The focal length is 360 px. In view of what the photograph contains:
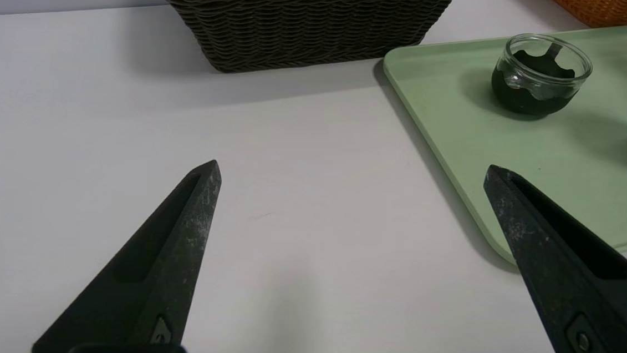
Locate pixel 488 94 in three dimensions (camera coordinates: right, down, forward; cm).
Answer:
(18.0, -8.4, 36.2)

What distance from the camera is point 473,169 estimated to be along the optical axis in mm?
295

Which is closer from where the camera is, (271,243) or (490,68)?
(271,243)

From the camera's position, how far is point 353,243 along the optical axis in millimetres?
251

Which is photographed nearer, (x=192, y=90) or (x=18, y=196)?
(x=18, y=196)

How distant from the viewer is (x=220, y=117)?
330 millimetres

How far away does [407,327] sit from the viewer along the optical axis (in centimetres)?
21.4

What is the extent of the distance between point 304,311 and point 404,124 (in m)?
0.197

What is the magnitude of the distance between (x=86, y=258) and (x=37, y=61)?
0.852ft

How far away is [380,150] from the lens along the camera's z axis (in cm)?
31.0

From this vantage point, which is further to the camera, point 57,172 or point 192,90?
point 192,90

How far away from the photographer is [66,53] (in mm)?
390

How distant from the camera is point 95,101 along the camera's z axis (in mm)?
341

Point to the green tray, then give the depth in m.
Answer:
(457, 121), 0.333 m

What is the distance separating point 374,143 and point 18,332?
0.276 metres

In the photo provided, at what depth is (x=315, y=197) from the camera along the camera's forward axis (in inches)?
10.87

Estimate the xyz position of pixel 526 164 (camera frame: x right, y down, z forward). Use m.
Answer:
(0.184, -0.010, 0.301)

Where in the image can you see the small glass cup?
(541,74)

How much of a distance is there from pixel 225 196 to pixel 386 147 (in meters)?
0.142
